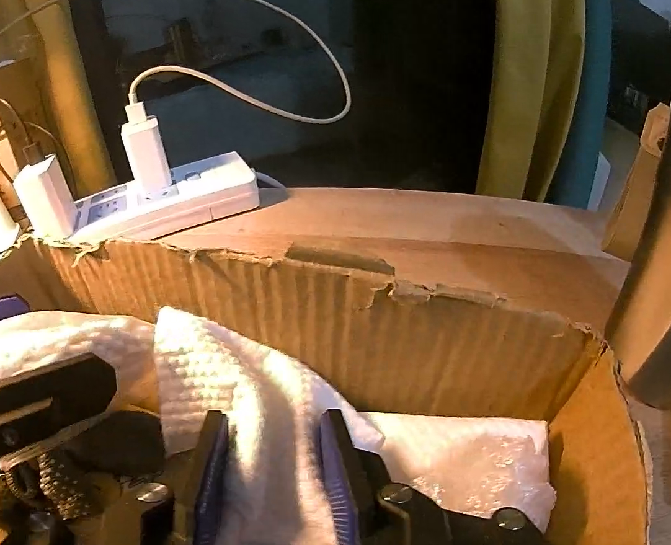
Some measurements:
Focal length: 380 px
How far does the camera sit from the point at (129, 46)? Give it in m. Around 0.402 m.
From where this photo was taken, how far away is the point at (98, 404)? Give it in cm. Roughly 8.9 cm.
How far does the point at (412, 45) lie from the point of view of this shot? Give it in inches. 23.9 in.
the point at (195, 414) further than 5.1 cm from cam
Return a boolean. True
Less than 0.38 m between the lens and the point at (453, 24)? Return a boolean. False
